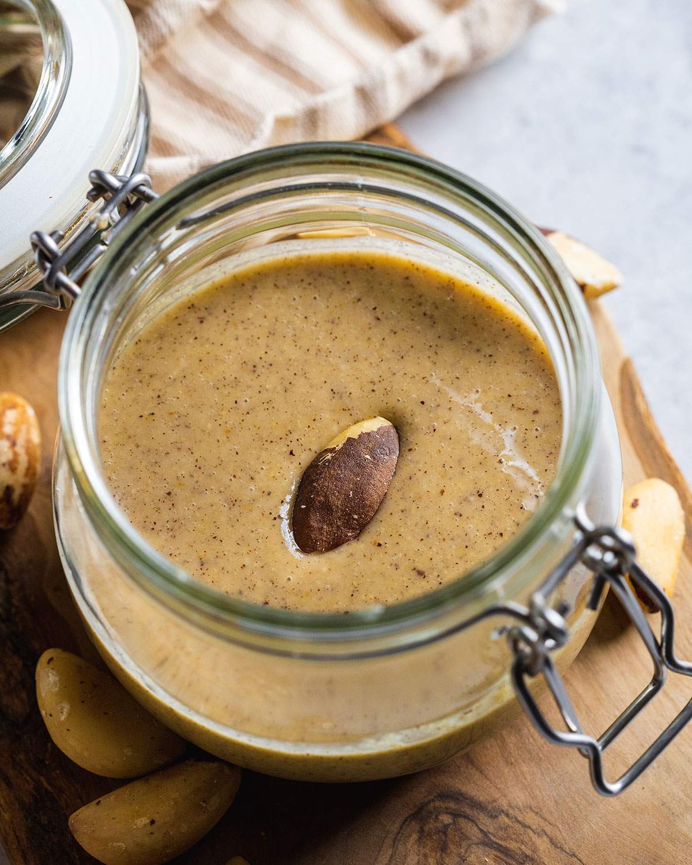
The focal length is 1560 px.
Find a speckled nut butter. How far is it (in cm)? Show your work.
Location: (306, 388)
Edges: (102, 440), (559, 413)
Size in pixels = √((559 − 102)² + (440 − 413)²) = 458 px
Real size ≈ 9.2 cm
Depth = focal length × real size ÷ size in pixels = 1560 × 9.2 ÷ 458 = 31.3 cm
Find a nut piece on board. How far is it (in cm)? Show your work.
Location: (98, 719)
Edges: (36, 668), (159, 766)
Size in pixels = √((159 − 36)² + (766 − 668)²) = 157 px
Real size ≈ 3.4 cm
Depth = focal length × real size ÷ size in pixels = 1560 × 3.4 ÷ 157 = 33.8 cm
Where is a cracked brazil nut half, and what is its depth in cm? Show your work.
Location: (344, 485)
Edges: (303, 551), (387, 421)
Size in pixels = √((387 − 303)² + (551 − 421)²) = 155 px
Real size ≈ 3.0 cm
Depth = focal length × real size ÷ size in pixels = 1560 × 3.0 ÷ 155 = 30.2 cm
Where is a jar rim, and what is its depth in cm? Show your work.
Location: (366, 617)
Edges: (81, 496), (595, 345)
Size in pixels = √((595 − 81)² + (496 − 345)²) = 536 px
Real size ≈ 9.5 cm
Depth = focal length × real size ÷ size in pixels = 1560 × 9.5 ÷ 536 = 27.6 cm
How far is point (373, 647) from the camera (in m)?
0.266
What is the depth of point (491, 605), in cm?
27.1
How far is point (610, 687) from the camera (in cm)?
34.8
